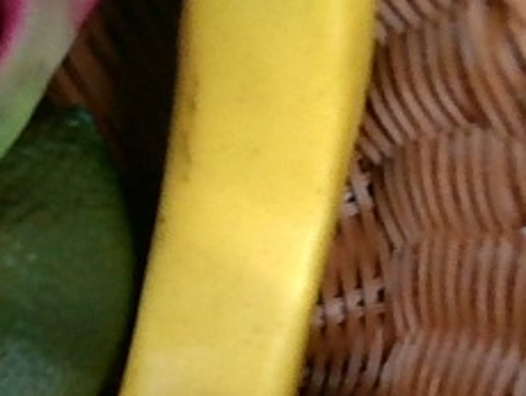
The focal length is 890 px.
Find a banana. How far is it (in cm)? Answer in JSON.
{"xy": [277, 28], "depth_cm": 14.3}
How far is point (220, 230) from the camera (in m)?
0.162
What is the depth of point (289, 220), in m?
0.160
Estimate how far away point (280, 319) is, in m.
0.164
